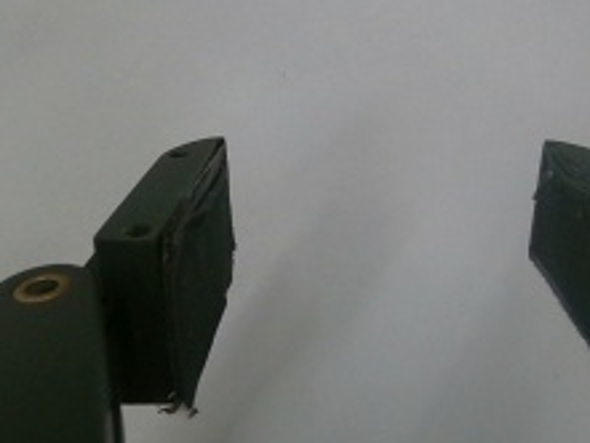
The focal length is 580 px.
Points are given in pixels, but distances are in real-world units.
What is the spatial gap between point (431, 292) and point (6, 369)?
0.113 meters

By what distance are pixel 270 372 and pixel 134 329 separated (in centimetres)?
7.4

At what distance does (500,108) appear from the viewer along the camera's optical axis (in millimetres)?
169

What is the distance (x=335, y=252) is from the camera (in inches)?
6.14

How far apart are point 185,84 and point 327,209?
54 millimetres

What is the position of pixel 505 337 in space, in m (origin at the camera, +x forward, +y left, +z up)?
(0.153, -0.057, -0.031)

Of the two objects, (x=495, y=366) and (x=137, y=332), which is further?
(x=495, y=366)

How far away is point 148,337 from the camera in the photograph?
7.9 cm

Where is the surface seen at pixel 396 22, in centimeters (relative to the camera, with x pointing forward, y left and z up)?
(17.4, -3.2, 6.1)

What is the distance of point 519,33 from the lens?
0.176 metres

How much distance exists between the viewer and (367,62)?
6.71 inches

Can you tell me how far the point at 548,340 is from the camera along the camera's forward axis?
0.153 m

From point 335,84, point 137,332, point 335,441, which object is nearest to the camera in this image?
point 137,332

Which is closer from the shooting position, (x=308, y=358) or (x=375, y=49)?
(x=308, y=358)

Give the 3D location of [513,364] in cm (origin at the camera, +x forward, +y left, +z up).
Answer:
(15.1, -5.8, -3.8)

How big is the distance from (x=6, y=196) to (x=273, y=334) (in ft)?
0.254

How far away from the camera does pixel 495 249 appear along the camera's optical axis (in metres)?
0.158

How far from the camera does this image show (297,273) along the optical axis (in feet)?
0.506

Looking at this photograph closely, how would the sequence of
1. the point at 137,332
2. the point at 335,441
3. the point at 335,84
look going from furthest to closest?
the point at 335,84, the point at 335,441, the point at 137,332

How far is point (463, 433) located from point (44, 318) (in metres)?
0.113

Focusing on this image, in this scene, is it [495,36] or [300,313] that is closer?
[300,313]

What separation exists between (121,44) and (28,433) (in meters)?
0.135

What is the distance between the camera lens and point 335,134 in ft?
0.538
